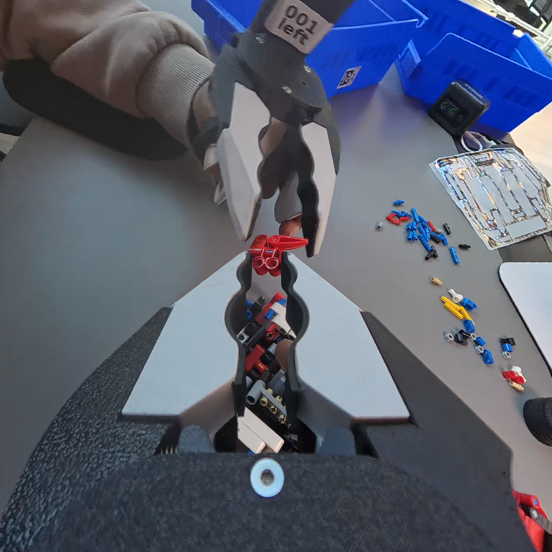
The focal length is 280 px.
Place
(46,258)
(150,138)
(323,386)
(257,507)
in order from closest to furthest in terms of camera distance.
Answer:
(257,507)
(323,386)
(46,258)
(150,138)

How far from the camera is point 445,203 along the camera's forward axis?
0.42 metres

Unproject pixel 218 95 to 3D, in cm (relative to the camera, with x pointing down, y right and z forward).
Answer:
(-10.5, -3.3, 16.4)

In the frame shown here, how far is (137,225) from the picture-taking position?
25.2cm

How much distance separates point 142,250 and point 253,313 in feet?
0.37

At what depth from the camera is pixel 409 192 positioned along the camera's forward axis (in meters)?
0.40

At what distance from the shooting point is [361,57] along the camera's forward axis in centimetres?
41.9

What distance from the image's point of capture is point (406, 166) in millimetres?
435

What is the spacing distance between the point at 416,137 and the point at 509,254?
0.23 m

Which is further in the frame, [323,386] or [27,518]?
[323,386]

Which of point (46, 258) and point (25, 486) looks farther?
point (46, 258)

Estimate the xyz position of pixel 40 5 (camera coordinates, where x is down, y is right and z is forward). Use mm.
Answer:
(-230, -201, 238)

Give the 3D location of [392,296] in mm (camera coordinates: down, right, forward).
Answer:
(23, 125, 306)

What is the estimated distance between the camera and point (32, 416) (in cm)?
16.9

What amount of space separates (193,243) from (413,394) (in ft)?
0.75

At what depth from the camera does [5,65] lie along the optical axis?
0.28m

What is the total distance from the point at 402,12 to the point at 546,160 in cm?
288.6

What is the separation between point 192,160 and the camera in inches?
12.17

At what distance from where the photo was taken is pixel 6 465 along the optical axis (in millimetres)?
156

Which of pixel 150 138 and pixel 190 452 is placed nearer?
pixel 190 452

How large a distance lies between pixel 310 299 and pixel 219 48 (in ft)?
1.59

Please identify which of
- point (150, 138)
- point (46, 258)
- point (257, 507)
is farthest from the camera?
point (150, 138)

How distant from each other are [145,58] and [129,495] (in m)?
0.32
